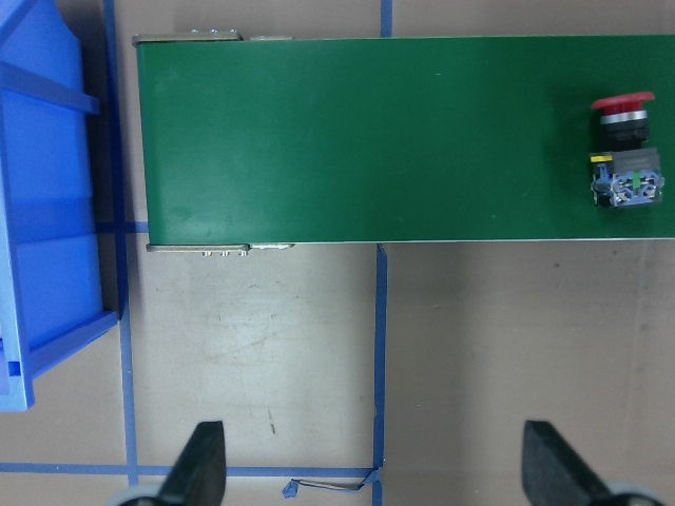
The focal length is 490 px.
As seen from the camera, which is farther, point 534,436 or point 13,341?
point 13,341

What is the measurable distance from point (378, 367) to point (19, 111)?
35.1cm

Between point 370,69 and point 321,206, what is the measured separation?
4.23 inches

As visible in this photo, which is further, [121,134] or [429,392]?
[429,392]

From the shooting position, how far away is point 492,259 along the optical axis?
44.8cm

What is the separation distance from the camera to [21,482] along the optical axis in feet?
1.575

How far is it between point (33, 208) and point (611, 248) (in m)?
0.477

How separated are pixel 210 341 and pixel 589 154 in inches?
14.14

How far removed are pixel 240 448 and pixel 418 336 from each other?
0.203 meters

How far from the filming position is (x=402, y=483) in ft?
1.567

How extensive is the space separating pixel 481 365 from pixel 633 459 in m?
0.179

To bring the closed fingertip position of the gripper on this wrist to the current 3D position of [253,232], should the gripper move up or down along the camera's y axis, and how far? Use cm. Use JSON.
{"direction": "up", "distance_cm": 7.5}

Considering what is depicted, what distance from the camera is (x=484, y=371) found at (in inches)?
18.20

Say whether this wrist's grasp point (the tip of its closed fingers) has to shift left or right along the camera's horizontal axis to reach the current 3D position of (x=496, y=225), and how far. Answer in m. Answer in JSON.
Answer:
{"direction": "right", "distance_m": 0.107}

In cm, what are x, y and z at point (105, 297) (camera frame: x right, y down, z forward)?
(-21.8, 4.0, 45.4)

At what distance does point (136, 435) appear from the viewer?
0.473 m

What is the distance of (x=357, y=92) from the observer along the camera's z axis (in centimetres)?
36.4

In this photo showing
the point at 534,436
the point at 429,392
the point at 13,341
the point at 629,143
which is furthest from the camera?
the point at 429,392

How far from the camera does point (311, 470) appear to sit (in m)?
0.475

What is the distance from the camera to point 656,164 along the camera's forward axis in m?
0.351

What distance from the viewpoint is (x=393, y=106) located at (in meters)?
0.365

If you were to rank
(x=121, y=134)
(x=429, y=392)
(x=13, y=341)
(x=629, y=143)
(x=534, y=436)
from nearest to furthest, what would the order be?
1. (x=534, y=436)
2. (x=13, y=341)
3. (x=629, y=143)
4. (x=121, y=134)
5. (x=429, y=392)

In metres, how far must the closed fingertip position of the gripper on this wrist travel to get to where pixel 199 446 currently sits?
0.059

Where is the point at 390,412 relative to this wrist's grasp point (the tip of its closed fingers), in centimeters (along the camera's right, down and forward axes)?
(3.6, 9.4, 30.8)

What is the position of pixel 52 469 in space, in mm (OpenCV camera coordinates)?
(-283, 211, 478)

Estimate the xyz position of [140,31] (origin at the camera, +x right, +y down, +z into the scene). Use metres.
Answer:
(-0.173, -0.194, 0.423)
